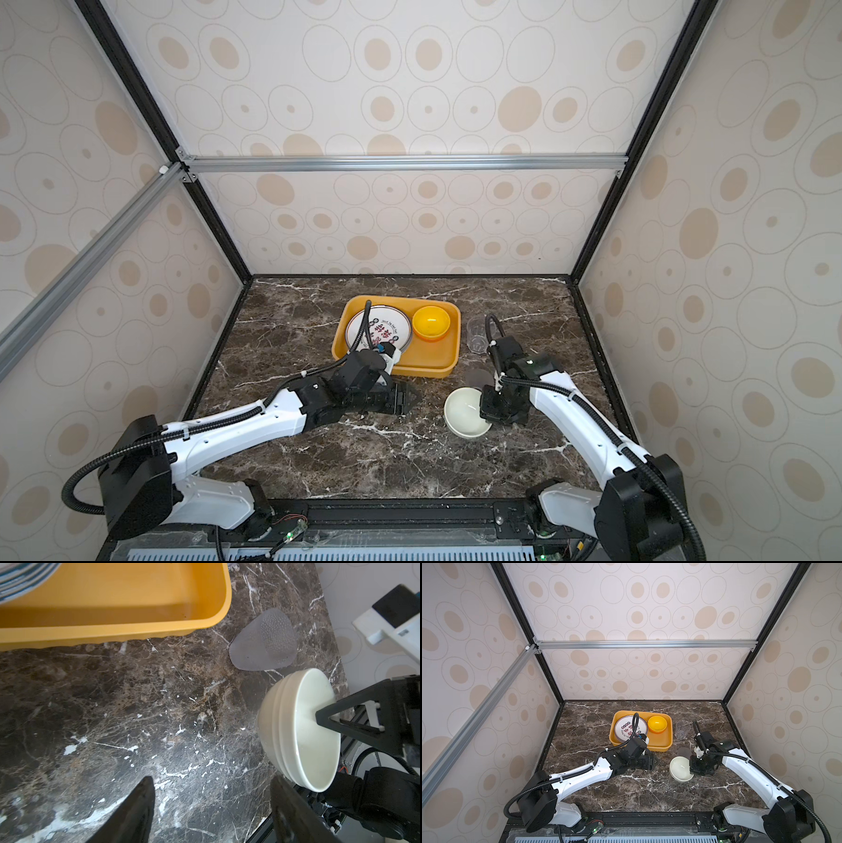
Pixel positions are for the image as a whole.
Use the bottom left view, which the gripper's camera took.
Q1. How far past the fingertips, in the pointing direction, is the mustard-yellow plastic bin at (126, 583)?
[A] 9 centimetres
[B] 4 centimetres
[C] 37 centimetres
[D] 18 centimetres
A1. [D]

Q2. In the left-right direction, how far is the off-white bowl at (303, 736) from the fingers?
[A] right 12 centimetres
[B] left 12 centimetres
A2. [A]

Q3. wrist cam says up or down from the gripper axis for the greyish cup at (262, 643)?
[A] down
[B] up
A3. [B]

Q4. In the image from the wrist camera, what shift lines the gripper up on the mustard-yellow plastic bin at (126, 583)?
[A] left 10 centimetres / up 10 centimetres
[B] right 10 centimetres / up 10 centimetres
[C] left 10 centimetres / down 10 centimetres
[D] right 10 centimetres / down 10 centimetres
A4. [A]

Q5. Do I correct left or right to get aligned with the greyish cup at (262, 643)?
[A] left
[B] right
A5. [B]

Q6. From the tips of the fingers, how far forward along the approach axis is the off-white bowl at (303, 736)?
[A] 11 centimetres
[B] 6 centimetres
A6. [A]

